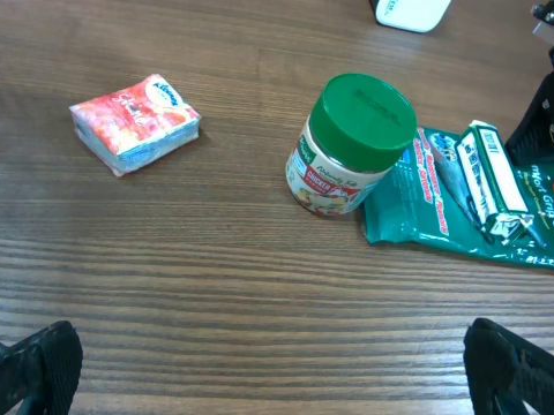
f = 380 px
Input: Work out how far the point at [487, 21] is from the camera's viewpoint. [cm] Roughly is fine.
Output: 54 centimeters.
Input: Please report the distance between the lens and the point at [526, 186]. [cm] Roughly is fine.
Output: 35 centimeters.
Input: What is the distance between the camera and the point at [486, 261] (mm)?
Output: 309 millimeters.
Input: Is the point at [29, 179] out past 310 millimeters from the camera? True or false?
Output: False.
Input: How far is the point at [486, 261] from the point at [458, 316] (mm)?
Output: 63 millimeters.
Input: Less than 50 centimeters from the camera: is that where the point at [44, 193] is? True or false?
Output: True.
